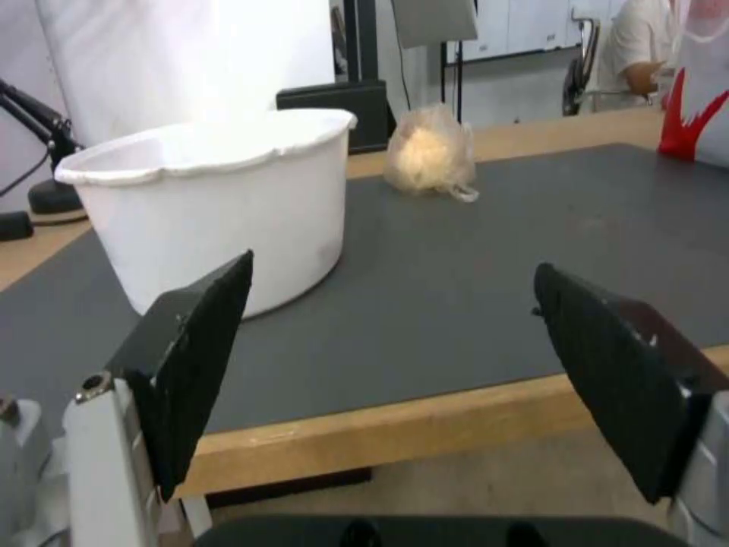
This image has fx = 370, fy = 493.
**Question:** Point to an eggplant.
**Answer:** I can't tell, because I don't see any eggplant.

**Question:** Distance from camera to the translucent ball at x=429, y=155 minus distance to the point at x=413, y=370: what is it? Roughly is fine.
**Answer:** 23 centimetres

